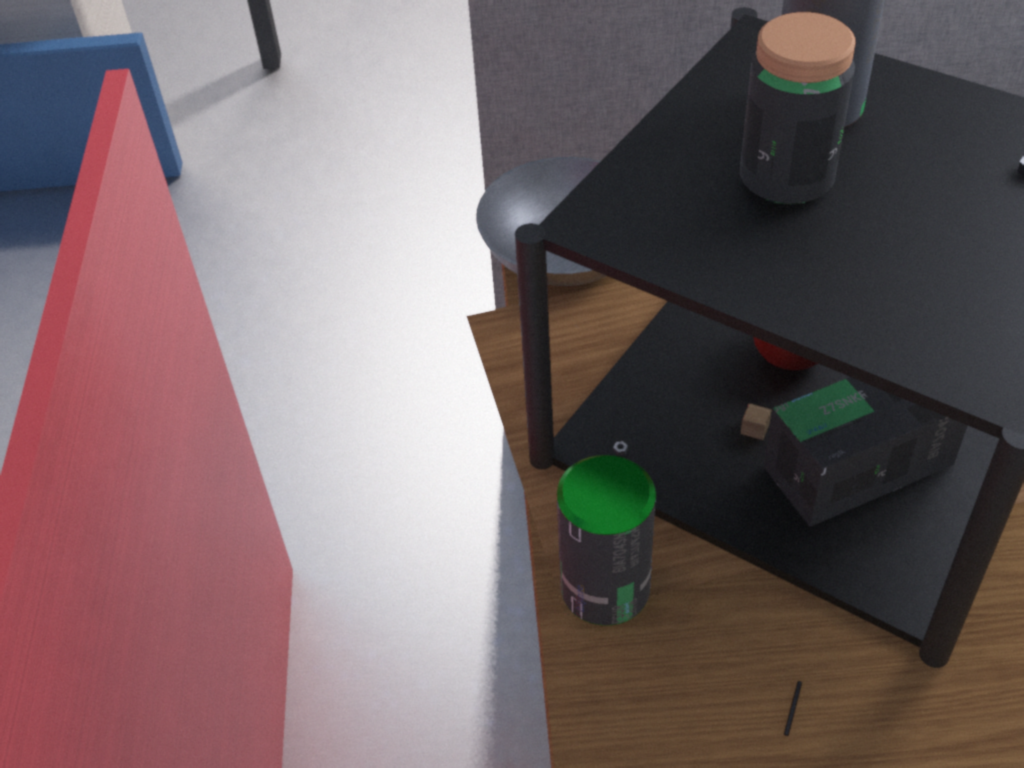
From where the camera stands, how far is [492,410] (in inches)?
72.94

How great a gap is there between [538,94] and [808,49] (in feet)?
2.26

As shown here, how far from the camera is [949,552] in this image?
90.9 cm

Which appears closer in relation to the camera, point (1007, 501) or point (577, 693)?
point (1007, 501)

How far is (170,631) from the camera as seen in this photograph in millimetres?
1066

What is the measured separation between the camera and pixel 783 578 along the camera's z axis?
2.987 feet

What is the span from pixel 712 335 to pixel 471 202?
3.847 ft

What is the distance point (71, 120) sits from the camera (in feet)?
7.10

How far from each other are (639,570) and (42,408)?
0.42 metres

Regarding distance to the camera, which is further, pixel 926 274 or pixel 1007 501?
pixel 926 274

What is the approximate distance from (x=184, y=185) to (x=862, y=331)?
1.75 m

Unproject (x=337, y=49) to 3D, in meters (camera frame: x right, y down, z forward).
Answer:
(-0.358, -0.686, 2.530)

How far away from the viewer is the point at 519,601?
162.7cm

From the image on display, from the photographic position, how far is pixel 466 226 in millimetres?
2138

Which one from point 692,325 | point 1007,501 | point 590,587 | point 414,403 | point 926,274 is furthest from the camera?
point 414,403

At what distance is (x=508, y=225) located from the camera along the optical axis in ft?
3.83

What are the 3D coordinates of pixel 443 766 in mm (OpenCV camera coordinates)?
(-82, 458, 1479)

